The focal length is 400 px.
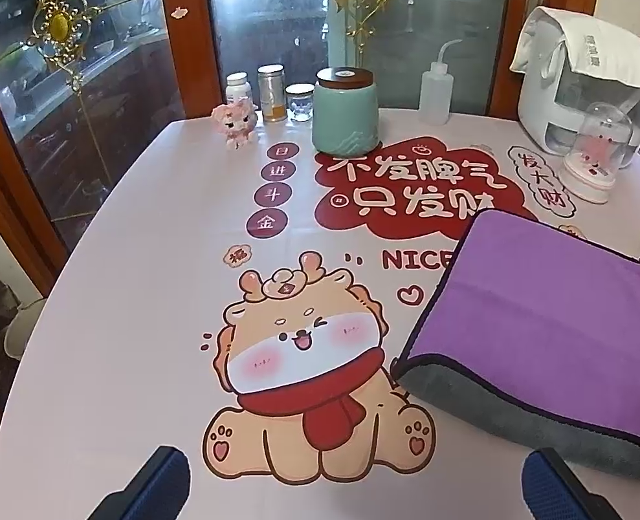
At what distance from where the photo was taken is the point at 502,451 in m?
0.301

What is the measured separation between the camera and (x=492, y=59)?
754mm

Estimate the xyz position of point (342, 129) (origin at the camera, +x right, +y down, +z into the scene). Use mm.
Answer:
(32, -213, 620)

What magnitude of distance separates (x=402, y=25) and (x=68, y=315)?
0.801 m

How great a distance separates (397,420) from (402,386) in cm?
3.2

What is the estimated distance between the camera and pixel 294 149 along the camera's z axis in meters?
0.696

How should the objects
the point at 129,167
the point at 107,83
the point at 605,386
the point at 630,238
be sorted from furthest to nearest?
1. the point at 129,167
2. the point at 107,83
3. the point at 630,238
4. the point at 605,386

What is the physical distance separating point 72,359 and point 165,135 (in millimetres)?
557

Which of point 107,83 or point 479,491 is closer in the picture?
point 479,491

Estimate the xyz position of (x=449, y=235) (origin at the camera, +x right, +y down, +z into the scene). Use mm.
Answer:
(170, -37, 510)

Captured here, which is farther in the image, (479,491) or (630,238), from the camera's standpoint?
(630,238)

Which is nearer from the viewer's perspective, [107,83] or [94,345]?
[94,345]

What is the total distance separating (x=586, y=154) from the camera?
1.835 ft

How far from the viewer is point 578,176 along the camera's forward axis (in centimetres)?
57.2

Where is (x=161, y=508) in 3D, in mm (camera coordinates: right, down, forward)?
(-44, 63, 84)

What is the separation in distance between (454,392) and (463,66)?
746 millimetres

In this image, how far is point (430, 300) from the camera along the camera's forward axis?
42.7 cm

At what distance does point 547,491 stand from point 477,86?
914mm

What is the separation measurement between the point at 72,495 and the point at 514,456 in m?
0.430

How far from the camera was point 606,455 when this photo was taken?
26.7cm

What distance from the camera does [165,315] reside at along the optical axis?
1.437 ft

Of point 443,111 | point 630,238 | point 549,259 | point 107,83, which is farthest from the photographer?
point 107,83

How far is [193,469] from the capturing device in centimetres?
30.8
